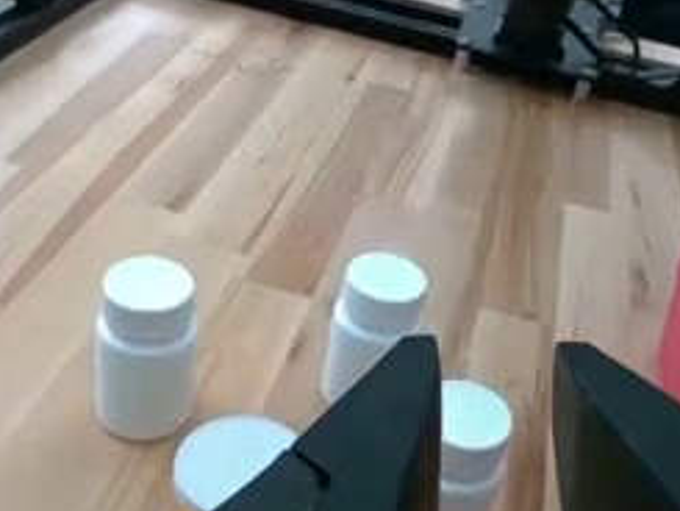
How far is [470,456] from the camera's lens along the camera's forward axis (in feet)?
1.037

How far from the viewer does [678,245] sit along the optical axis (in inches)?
23.05

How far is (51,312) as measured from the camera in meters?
0.448

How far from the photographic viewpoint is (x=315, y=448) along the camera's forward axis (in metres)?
0.079

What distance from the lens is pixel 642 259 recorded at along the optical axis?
0.566m

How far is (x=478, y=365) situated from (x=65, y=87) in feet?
1.166

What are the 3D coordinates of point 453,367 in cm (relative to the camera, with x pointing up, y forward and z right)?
(-5.7, 45.6, 5.9)

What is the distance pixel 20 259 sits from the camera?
47.7 cm

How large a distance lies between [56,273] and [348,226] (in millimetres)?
168

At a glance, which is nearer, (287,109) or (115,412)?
(115,412)

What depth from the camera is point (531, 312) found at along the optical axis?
19.80 inches

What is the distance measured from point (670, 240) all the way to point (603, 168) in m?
0.094

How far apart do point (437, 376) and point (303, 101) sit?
0.590m

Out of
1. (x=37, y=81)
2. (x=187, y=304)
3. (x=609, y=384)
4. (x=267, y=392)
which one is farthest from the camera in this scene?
(x=37, y=81)

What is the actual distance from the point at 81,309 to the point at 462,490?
8.64 inches

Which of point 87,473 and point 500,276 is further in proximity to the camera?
point 500,276

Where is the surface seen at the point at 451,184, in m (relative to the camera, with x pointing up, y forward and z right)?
(0.048, 0.606, 0.077)

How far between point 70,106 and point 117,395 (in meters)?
0.295

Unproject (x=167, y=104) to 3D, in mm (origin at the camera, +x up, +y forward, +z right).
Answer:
(106, 638, -118)

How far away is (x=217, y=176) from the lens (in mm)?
572

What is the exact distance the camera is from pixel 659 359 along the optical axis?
0.484m

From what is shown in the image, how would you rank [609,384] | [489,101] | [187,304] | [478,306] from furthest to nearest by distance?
[489,101] > [478,306] > [187,304] > [609,384]
